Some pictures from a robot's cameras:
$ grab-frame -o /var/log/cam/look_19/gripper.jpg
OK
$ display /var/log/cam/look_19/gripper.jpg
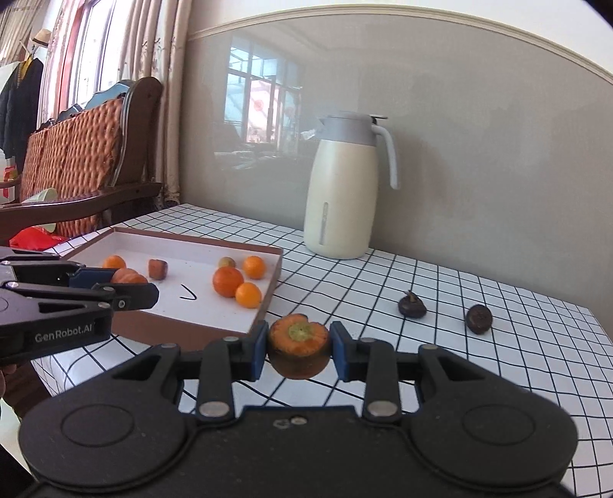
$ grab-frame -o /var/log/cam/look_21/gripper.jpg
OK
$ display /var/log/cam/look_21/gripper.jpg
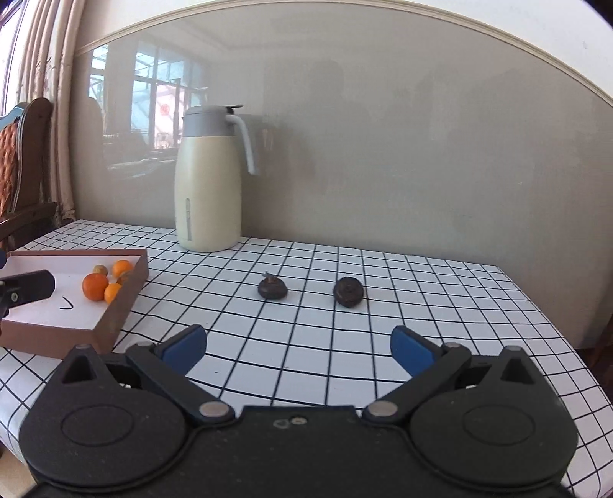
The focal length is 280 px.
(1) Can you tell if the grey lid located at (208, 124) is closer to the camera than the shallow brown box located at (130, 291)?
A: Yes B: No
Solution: B
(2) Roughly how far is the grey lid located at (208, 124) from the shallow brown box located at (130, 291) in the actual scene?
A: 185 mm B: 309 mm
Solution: B
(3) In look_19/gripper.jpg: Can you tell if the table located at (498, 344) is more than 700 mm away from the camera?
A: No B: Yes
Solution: A
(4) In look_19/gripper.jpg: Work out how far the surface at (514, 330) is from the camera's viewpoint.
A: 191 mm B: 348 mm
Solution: B
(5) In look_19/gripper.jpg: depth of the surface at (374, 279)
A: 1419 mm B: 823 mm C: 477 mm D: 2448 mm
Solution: C
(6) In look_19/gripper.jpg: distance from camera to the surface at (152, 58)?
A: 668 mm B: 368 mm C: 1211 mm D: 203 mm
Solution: A
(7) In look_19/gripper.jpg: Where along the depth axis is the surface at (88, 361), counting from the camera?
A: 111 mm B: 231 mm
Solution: B
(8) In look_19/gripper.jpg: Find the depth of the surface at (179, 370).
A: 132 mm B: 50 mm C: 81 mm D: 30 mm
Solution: C
